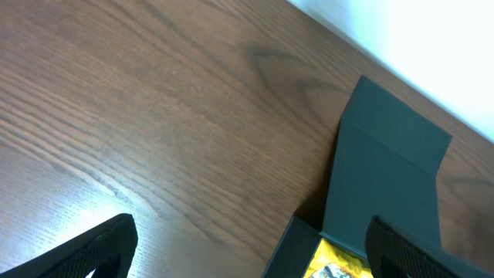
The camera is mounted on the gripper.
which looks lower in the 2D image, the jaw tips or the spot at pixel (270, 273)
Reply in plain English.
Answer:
In the 2D image, the spot at pixel (270, 273) appears lower than the jaw tips.
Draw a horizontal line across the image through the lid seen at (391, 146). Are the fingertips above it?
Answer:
No.
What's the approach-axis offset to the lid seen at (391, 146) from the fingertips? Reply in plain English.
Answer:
To be level with the lid seen at (391, 146), the gripper must still advance 28.3 cm.
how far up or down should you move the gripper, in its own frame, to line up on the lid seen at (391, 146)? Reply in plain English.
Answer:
For the arm to point straight at the lid seen at (391, 146), its up/down shift in the gripper's frame is 11.4 cm down.
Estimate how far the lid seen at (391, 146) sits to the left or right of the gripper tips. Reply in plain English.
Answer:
Relative to the jaws, the side-to-side position of the lid seen at (391, 146) is 22.9 cm to the right.
